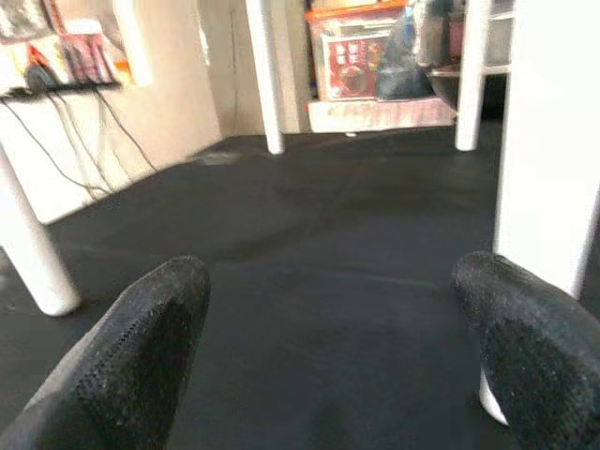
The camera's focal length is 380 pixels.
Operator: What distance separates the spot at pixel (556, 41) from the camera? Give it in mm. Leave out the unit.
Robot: 122
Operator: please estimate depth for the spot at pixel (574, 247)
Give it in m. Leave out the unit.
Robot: 0.143
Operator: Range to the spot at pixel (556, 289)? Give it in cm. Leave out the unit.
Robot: 7.5
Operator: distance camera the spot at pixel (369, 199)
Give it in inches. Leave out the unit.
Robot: 17.7
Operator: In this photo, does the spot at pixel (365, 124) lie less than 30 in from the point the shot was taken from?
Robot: no
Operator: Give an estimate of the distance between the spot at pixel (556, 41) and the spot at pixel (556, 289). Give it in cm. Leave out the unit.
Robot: 9.1
